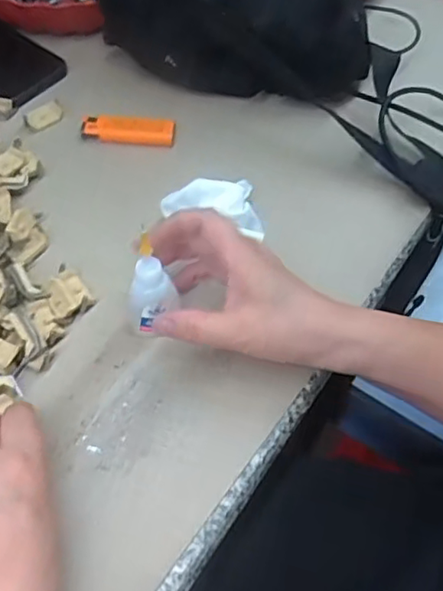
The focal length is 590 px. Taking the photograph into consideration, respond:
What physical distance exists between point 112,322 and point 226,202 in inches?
4.91

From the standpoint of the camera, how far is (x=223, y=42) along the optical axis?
1.601 ft

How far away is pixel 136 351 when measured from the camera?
0.39 metres

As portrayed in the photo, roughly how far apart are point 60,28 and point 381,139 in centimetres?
32.9

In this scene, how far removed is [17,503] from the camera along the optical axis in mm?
278

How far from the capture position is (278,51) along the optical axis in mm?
490

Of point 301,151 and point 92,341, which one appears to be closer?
point 92,341

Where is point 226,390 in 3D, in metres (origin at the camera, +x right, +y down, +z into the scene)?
(0.003, 0.062, 0.393)

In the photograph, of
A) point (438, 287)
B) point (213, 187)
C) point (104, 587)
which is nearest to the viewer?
point (104, 587)

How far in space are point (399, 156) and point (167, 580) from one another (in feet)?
1.21

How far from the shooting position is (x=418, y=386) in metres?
0.37

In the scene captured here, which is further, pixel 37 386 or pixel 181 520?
pixel 37 386

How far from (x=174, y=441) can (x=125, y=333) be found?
0.08 metres

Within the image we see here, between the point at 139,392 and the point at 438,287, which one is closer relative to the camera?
the point at 139,392

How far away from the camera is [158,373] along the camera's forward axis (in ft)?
1.28

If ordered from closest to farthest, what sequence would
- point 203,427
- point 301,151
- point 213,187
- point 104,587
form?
point 104,587 → point 203,427 → point 213,187 → point 301,151

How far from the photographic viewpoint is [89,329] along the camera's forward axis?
405 millimetres

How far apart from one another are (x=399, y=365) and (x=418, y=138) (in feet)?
0.81

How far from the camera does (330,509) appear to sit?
42.3cm

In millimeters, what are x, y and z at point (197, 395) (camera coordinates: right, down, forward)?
(-16, 65, 388)

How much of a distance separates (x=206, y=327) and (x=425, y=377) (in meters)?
0.14

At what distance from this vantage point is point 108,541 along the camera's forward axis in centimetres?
33.4

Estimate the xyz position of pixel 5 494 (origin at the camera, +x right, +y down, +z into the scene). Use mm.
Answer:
(-103, 94, 276)
